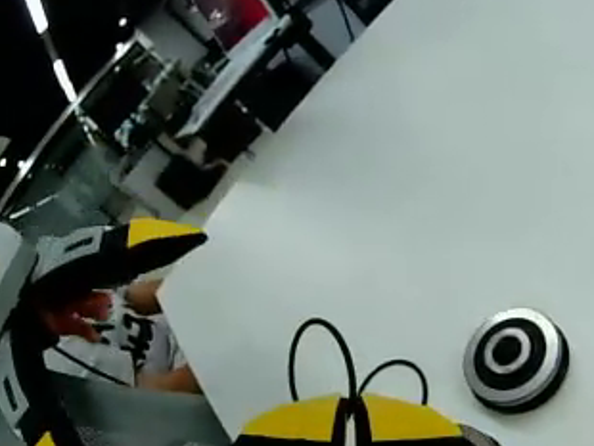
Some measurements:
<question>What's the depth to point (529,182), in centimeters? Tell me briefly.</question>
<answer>The camera is separated from point (529,182) by 20 cm.</answer>
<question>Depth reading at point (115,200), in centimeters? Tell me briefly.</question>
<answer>Relative to the camera, point (115,200) sits at a depth of 481 cm.</answer>
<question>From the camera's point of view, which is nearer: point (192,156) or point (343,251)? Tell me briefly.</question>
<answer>For point (192,156) versus point (343,251), closer to the camera is point (343,251).</answer>
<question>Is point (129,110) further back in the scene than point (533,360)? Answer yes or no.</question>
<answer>yes</answer>
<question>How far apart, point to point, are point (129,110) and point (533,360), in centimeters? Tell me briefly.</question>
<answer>Point (129,110) and point (533,360) sit about 370 cm from each other.</answer>
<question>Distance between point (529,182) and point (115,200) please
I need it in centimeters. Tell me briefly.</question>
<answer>Measured in 3D, the distance from point (529,182) to point (115,200) is 523 cm.</answer>
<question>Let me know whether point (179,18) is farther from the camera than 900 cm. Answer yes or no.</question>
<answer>no</answer>
